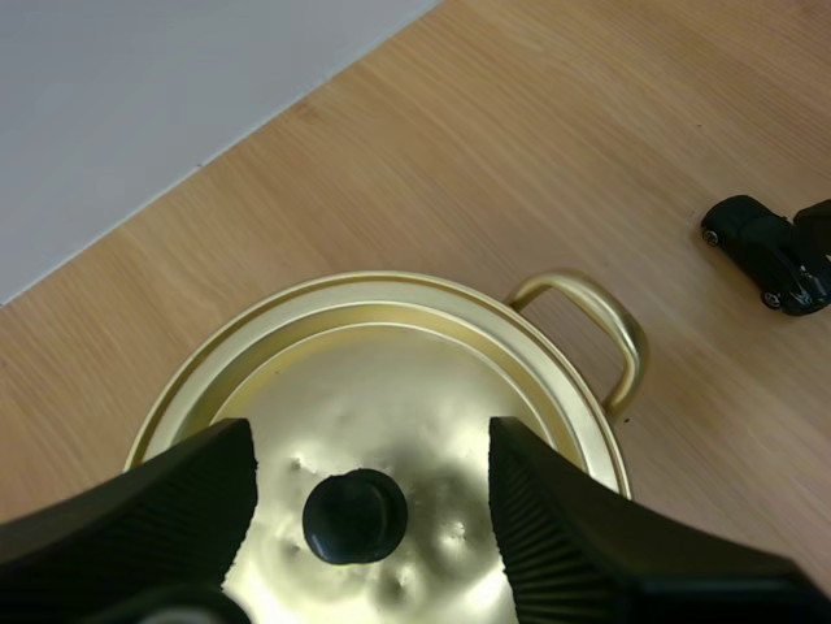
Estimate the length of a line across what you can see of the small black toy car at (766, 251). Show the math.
Physical span ≈ 4.7 cm
Opposite edges: (766, 208), (766, 304)
Span in pixels = 304 − 208 = 96 px
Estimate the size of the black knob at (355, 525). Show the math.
Physical span ≈ 2.4 cm
Opposite edges: (355, 471), (355, 562)
Span in pixels = 562 − 471 = 91 px
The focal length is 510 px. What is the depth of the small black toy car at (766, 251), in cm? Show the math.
Distance = focal length × physical span ÷ span in pixels = 510 × 4.7 ÷ 96 = 25.0 cm
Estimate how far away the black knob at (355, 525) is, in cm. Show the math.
Distance = focal length × physical span ÷ span in pixels = 510 × 2.4 ÷ 91 = 13.5 cm
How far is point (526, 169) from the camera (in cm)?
28.8
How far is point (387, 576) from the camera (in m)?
0.155
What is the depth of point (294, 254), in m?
0.284
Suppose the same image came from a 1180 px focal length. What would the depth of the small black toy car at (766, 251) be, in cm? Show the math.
Distance = focal length × physical span ÷ span in pixels = 1180 × 4.7 ÷ 96 = 57.8 cm
